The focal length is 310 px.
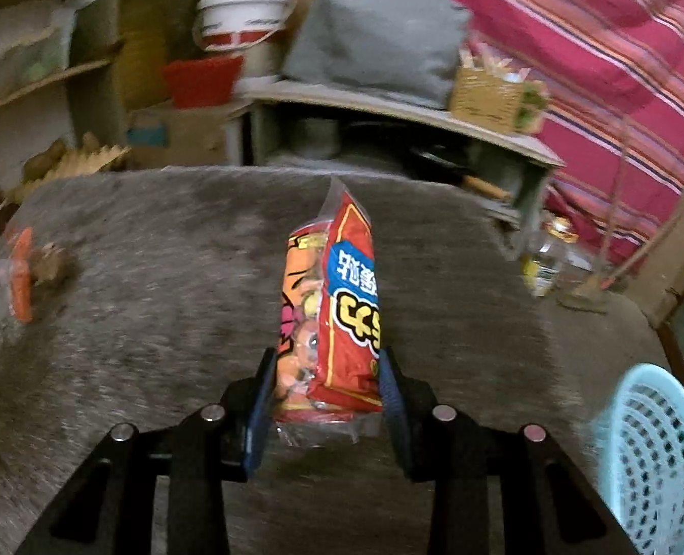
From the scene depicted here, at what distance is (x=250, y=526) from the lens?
0.12 m

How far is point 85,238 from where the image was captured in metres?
0.27

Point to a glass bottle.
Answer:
(549, 260)

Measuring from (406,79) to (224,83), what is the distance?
447 mm

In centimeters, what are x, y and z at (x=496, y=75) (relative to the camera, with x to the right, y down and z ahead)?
(36.0, -45.6, 53.7)

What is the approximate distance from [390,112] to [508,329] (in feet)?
1.81

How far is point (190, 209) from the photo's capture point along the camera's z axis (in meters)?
0.32

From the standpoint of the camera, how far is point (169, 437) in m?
0.07

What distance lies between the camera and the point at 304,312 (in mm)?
119

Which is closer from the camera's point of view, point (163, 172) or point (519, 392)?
point (519, 392)

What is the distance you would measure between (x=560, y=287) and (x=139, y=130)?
61.36 inches

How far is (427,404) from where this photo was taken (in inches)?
3.28

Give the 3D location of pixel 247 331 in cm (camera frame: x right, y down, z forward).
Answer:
(-6.7, 3.9, 21.4)

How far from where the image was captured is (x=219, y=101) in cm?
65.8

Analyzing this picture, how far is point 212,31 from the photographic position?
25.48 inches

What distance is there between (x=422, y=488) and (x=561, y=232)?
1.01 metres

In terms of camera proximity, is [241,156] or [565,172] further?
[565,172]

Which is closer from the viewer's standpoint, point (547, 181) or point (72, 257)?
point (72, 257)

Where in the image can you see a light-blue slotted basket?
[650,467]
